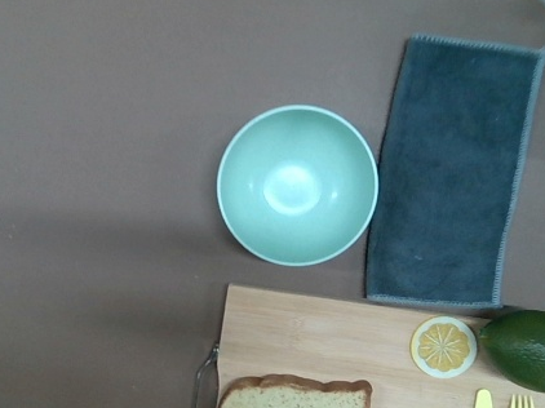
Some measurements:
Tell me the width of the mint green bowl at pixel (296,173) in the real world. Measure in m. 0.134 m
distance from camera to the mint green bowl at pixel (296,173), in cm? 45.7 cm
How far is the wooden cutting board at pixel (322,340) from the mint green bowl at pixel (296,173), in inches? 6.2 in
